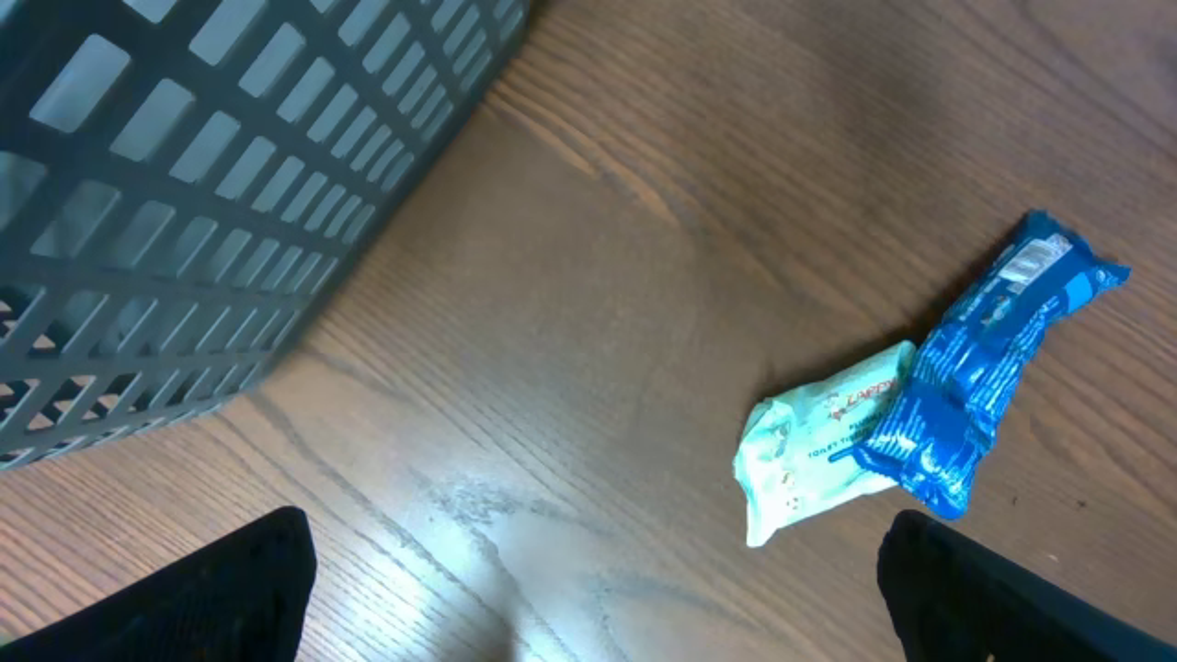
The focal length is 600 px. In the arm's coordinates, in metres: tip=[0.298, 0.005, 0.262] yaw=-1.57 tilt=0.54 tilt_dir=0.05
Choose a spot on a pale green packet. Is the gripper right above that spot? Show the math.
Pale green packet: at (806, 423)
Going straight down, the gripper lands at: (602, 425)
Gap right in the image ≈ 0.114 m
Gap up in the image ≈ 0.005 m
Image right, in the arm's axes = (cos(yaw), sin(yaw)) = (cos(-1.57), sin(-1.57)) = (0.001, -1.000)
Image up, in the arm's axes = (-sin(yaw), cos(yaw)) = (1.000, 0.001)
Move = gap right × image right + gap up × image up = 0.114 × (0.001, -1.000) + 0.005 × (1.000, 0.001) = (0.005, -0.114) m
Target = tip + move = (0.298, 0.005) + (0.005, -0.114) = (0.303, -0.109) m
Length of the move = √(0.005² + (-0.114)²) = 0.114 m
Lined up (within 0.02 m)? 0.114 ≥ 0.02, so no
